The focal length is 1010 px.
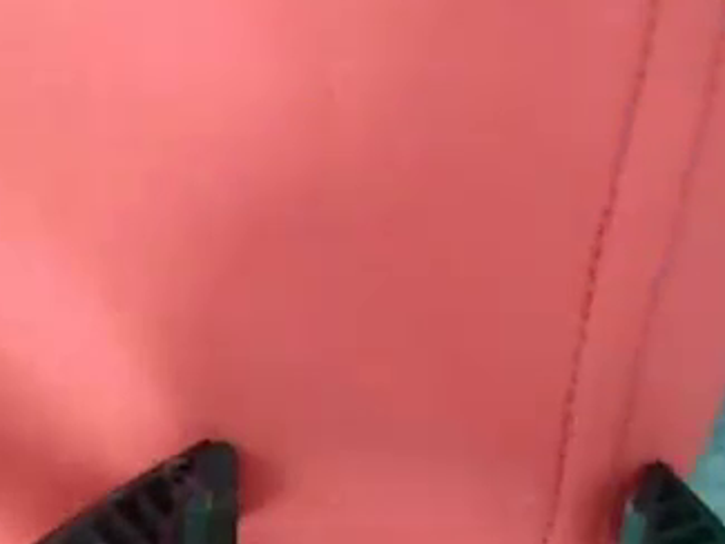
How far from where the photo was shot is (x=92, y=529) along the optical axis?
10.7 centimetres

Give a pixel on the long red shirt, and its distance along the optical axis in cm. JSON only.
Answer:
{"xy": [21, 112], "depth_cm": 11.3}

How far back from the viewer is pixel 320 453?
12.8cm

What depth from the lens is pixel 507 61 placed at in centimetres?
11.2

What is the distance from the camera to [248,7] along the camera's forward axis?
110mm

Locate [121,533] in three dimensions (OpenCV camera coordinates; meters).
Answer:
(-0.026, 0.029, 0.108)

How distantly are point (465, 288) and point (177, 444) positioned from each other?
4.1 cm

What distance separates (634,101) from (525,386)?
36mm

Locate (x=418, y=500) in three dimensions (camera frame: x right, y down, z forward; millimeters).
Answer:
(7, 29, 130)

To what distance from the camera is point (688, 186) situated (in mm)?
117

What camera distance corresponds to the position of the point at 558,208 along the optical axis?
11.8 cm

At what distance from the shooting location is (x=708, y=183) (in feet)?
0.384

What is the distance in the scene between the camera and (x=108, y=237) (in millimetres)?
118
